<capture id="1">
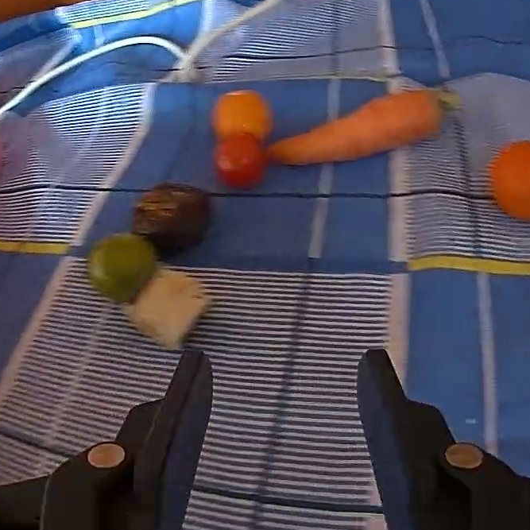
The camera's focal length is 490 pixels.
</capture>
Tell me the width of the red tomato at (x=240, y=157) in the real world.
1.2 inches
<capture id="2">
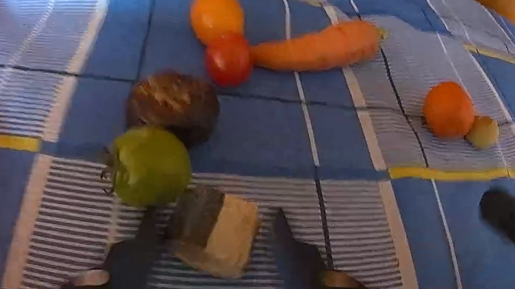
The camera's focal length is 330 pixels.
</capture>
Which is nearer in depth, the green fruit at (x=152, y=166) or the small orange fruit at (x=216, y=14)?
the green fruit
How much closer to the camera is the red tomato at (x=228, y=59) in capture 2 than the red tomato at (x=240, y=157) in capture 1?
3.4 inches
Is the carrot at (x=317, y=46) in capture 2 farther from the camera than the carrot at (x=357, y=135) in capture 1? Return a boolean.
false
